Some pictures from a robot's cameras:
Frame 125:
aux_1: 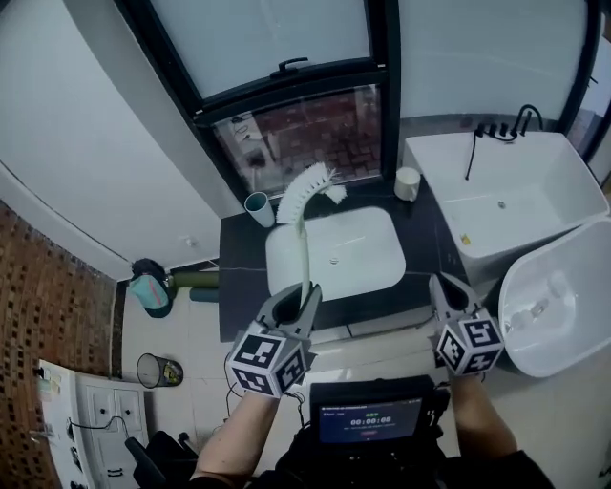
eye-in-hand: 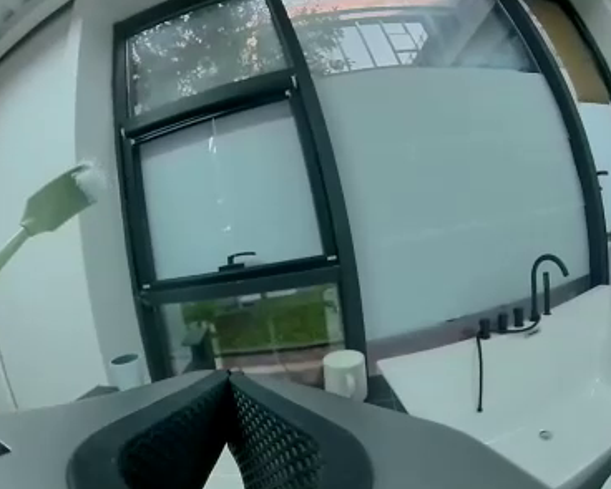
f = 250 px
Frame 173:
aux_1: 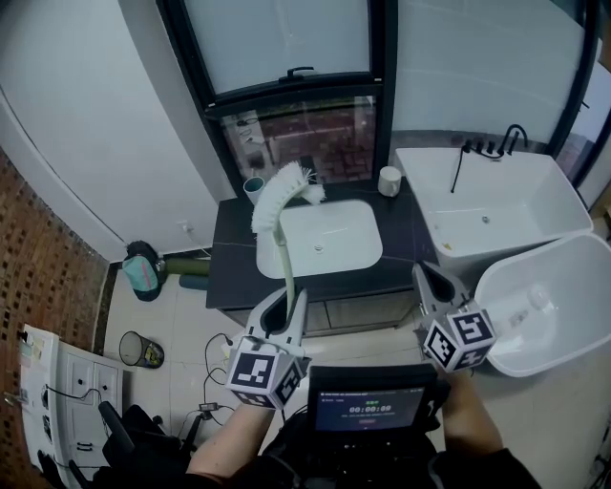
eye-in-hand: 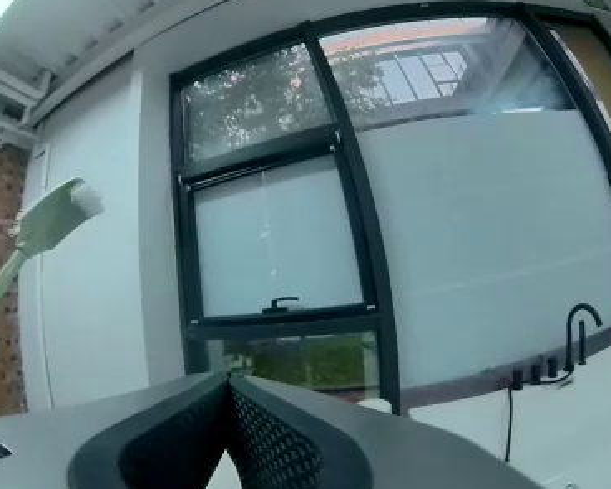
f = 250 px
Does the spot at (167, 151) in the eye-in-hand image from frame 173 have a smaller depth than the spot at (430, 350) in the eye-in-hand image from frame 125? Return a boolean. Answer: False
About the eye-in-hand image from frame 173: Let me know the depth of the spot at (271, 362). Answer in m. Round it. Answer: About 1.3 m.
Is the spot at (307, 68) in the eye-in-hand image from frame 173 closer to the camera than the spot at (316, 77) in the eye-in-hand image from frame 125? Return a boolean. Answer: False
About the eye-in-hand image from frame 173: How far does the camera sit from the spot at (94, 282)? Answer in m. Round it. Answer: About 1.1 m.
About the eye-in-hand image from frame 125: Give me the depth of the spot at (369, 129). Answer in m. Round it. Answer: About 1.3 m.
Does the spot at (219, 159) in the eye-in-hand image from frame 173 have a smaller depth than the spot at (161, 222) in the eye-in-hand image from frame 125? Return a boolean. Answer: False
